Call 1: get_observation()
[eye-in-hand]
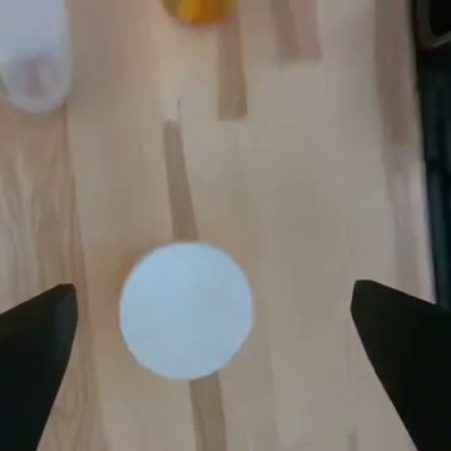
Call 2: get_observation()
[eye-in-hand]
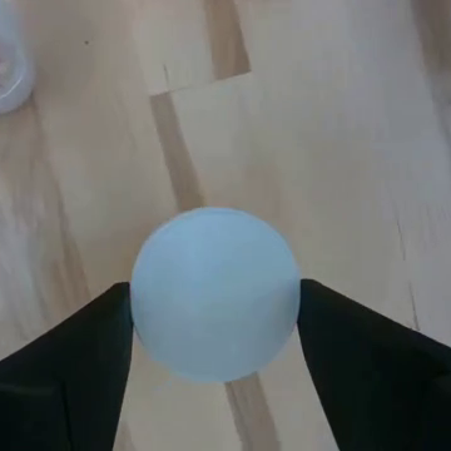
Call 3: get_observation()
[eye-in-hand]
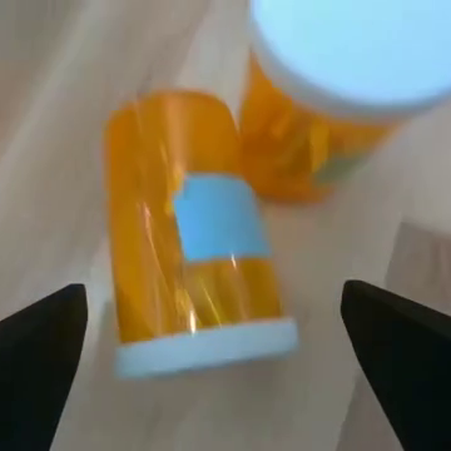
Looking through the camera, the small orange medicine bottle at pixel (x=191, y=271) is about 0.087 m away.
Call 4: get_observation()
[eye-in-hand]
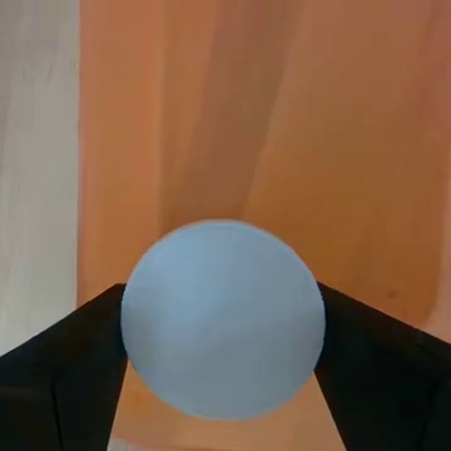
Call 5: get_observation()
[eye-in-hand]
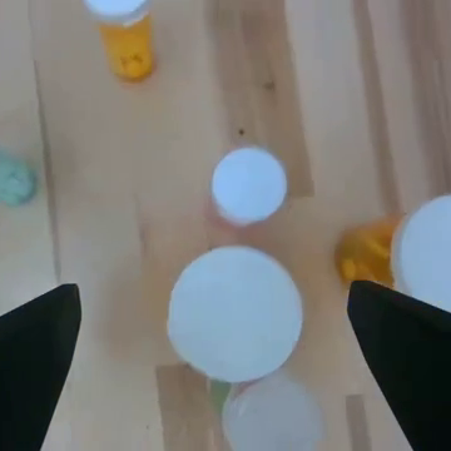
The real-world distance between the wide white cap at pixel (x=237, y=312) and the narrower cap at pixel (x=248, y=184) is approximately 0.044 m.
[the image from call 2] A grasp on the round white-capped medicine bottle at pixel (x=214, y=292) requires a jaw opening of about 0.042 m.
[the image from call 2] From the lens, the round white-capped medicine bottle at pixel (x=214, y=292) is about 0.099 m away.
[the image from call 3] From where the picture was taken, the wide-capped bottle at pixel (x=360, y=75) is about 0.070 m away.
